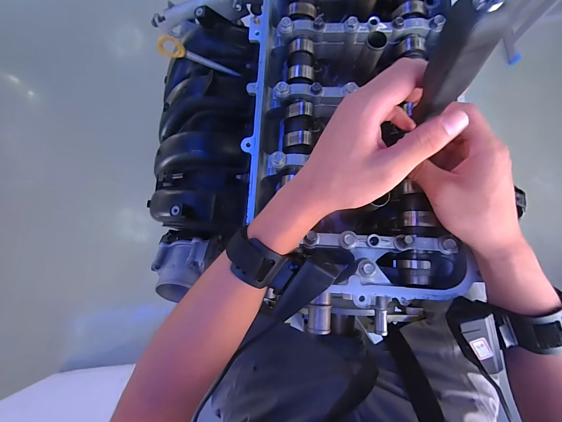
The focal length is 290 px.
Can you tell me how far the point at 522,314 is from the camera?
0.242 meters

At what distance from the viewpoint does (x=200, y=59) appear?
0.430 metres

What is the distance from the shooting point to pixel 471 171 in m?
0.238

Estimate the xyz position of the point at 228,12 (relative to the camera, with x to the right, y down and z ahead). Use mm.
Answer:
(-86, -326, 472)

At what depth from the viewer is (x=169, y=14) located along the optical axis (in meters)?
0.478

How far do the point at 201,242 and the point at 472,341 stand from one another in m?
0.342

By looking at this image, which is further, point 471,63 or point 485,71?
point 485,71

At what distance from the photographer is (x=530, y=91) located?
1.288 meters

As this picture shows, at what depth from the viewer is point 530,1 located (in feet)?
3.742

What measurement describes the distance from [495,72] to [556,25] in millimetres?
246

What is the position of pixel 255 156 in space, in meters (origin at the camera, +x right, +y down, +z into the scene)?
(-0.029, -0.063, 0.326)

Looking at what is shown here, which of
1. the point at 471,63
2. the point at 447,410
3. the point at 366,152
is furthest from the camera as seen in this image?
the point at 447,410

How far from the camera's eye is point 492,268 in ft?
0.813

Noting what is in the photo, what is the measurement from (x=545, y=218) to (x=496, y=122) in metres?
0.499

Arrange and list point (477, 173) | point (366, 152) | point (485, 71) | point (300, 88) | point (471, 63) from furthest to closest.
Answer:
point (485, 71), point (300, 88), point (477, 173), point (366, 152), point (471, 63)

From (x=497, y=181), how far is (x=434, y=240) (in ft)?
0.281

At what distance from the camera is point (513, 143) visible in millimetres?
1326

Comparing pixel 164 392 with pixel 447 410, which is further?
pixel 447 410

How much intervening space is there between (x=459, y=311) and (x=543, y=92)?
1.567 metres

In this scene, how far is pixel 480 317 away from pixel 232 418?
0.355m

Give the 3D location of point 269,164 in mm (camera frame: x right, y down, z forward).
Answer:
(-14, -55, 333)

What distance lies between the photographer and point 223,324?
0.259 m

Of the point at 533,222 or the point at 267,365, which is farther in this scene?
the point at 533,222
